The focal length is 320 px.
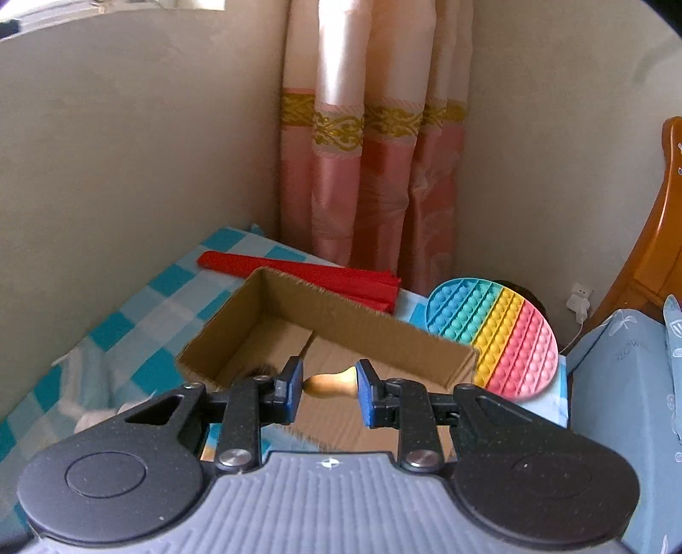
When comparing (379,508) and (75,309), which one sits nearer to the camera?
(379,508)

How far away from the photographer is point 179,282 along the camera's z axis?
15.42 inches

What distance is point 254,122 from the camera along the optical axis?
1.484ft

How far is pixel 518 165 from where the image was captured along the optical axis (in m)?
0.76

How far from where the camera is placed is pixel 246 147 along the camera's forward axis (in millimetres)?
463

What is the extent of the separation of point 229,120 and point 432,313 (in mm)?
392

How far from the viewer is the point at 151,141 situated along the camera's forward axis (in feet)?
0.99

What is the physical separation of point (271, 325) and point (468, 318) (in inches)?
9.22

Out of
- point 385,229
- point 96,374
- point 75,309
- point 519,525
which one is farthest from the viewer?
point 385,229

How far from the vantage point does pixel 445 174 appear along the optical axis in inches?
31.53

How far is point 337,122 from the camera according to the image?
1.210ft

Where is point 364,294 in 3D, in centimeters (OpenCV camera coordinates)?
(3.9, 0.2, 37.3)

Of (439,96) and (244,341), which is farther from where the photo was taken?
(439,96)

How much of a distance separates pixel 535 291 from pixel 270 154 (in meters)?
0.97

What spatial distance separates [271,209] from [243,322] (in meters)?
0.35

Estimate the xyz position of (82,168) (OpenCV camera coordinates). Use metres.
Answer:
(-0.260, -0.129, 0.234)

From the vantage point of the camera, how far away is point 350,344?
31.8 cm

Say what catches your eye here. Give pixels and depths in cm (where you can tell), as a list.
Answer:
- bed (617, 383)
- small tan soft toy (330, 380): 14.0 cm
- pink curtain (371, 170): 49.9 cm
